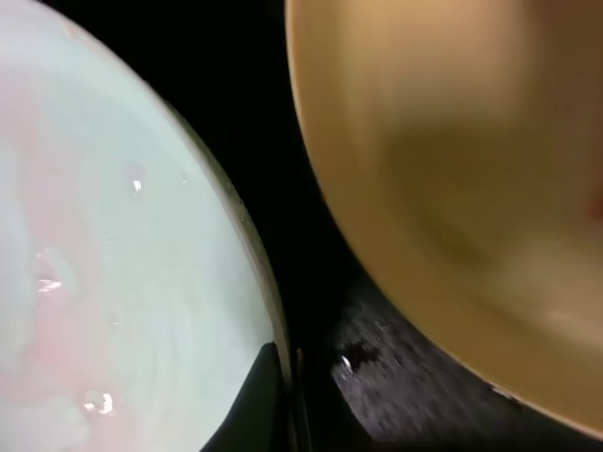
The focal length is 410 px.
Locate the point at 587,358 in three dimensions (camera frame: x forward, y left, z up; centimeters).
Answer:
(10.1, -6.8, -3.2)

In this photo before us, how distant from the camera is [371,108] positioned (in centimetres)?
9.7

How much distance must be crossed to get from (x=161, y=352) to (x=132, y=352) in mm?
11

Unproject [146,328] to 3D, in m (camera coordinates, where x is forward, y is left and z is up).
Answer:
(0.119, 0.047, -0.031)

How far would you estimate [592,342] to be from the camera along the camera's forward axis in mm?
101

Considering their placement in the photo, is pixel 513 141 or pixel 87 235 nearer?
pixel 513 141

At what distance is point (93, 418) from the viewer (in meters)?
0.129

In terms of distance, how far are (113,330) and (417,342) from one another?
0.091 m

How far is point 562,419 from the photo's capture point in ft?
0.320

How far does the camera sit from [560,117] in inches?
3.61

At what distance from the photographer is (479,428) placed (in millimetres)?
120

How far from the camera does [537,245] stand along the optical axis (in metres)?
0.099

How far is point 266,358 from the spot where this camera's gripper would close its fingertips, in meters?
0.015

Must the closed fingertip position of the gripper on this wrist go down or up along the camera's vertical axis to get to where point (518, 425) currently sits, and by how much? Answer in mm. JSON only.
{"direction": "down", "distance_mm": 22}

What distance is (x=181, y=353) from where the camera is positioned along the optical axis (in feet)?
0.385

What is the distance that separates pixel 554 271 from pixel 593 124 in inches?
1.34

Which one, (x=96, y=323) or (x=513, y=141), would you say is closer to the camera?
(x=513, y=141)

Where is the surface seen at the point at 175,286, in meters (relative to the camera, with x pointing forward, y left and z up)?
(0.114, 0.036, -0.017)

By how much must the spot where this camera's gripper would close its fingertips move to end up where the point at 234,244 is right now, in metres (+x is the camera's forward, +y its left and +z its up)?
(0.009, 0.011, 0.030)

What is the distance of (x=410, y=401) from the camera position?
4.81 inches

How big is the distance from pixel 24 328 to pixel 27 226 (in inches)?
1.42

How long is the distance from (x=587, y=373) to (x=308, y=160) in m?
0.086

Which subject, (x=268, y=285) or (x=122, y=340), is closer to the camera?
(x=268, y=285)

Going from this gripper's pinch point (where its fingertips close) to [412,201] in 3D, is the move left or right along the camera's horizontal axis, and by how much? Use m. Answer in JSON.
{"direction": "right", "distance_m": 0.032}

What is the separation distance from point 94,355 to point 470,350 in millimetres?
110
